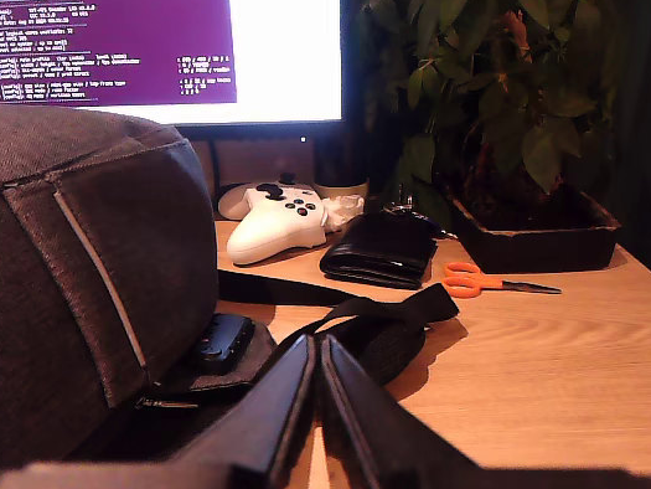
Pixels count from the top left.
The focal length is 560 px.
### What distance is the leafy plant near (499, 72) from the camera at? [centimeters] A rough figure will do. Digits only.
53

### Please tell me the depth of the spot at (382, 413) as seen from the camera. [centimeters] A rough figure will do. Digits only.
9

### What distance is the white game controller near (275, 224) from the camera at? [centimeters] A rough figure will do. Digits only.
54

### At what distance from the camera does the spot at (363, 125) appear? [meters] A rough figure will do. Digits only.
0.59

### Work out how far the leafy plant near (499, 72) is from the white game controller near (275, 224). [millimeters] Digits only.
255

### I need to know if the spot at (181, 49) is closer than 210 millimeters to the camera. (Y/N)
N.

